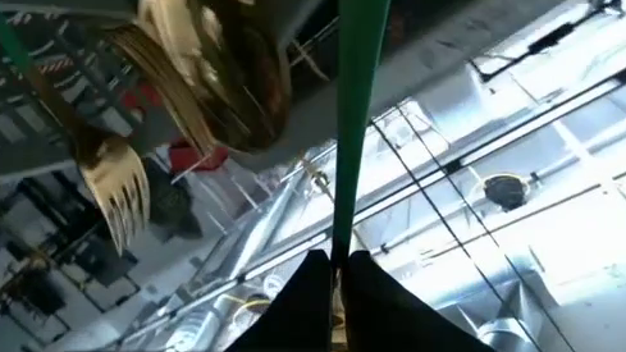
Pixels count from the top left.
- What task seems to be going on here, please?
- The gripper seems to be picking up or placing cutlery.
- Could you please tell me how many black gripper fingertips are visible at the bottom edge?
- Two fingertips
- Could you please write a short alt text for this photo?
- A tilted view of gold cutlery and a green stick-like object, with a bright industrial ceiling behind them.
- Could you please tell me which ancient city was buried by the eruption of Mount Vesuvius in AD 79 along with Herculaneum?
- Pompeii
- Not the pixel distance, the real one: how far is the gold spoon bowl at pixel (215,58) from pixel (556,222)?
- 11.7 feet.
